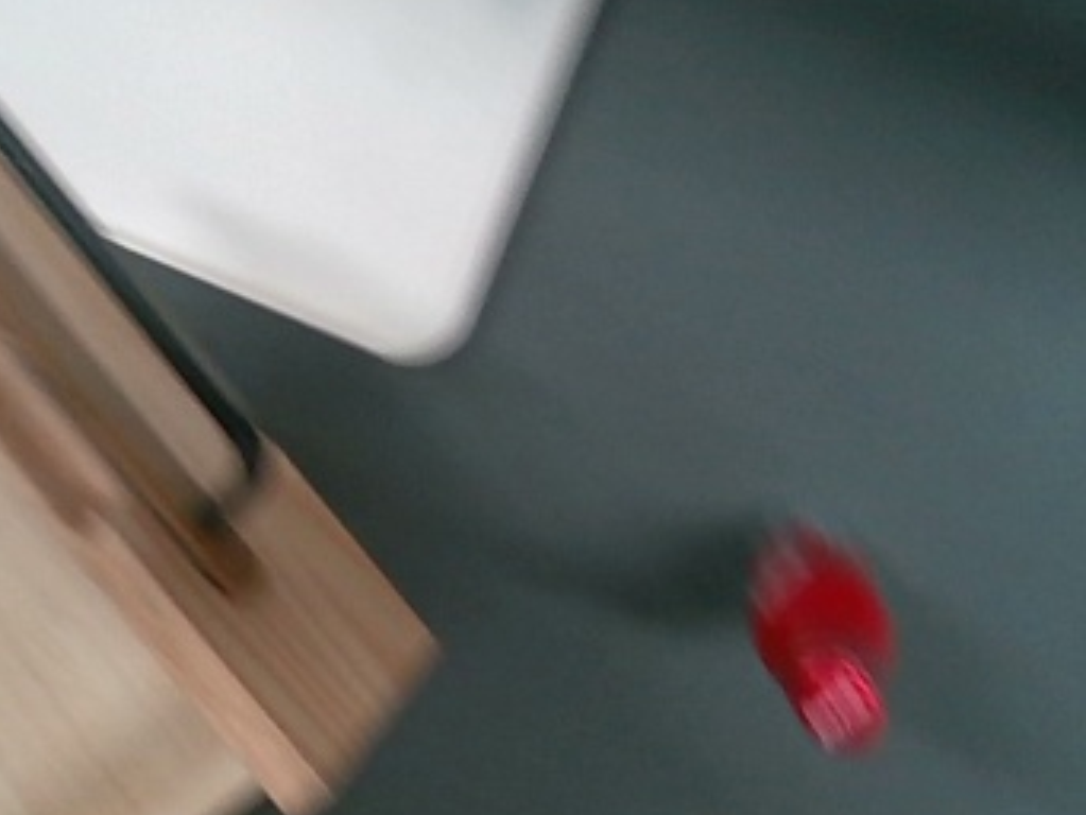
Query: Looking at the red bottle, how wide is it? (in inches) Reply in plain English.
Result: A grasp on the red bottle requires a jaw opening of about 2.0 in.
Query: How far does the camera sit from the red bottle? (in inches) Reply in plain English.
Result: The depth of the red bottle is 18.4 in.
